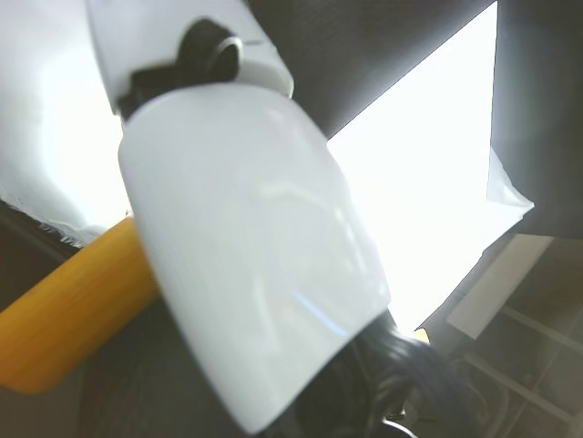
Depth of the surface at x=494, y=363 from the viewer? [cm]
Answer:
190.3
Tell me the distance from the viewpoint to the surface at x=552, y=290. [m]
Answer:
1.944
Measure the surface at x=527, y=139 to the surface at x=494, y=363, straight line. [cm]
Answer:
182.4
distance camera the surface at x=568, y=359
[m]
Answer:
1.744
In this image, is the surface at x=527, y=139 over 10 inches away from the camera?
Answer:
yes
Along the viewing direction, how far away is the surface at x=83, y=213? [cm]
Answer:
23.9
